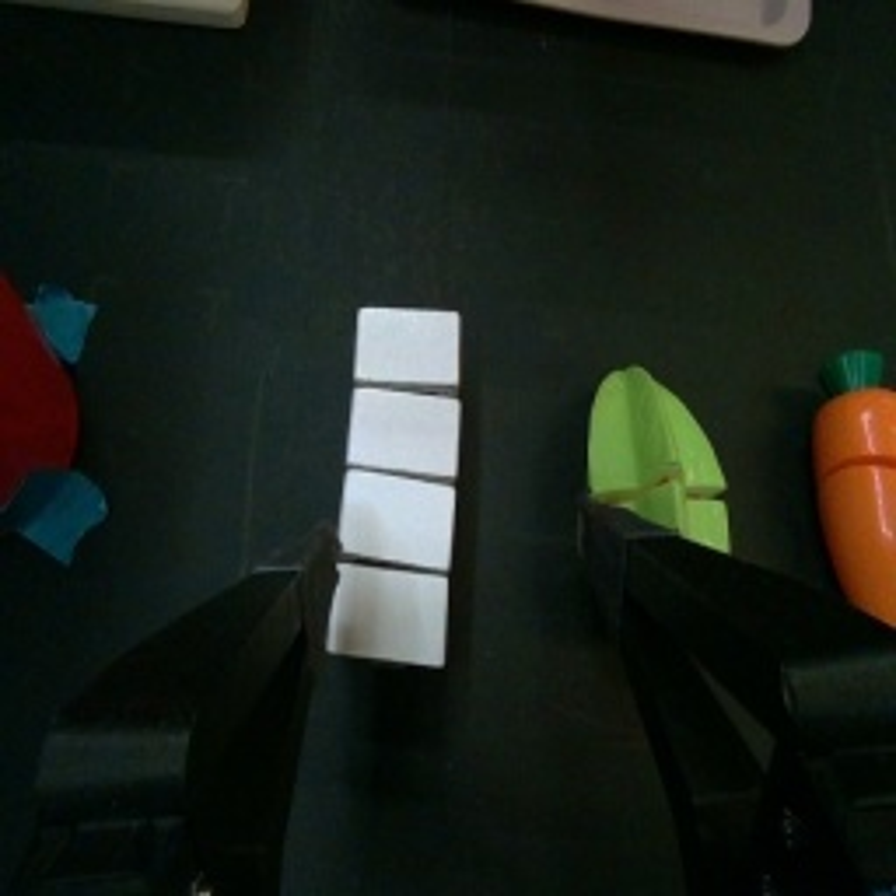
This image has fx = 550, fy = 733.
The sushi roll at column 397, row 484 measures 3 cm across.
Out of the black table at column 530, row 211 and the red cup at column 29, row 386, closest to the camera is the red cup.
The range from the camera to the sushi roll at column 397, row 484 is 17 cm.
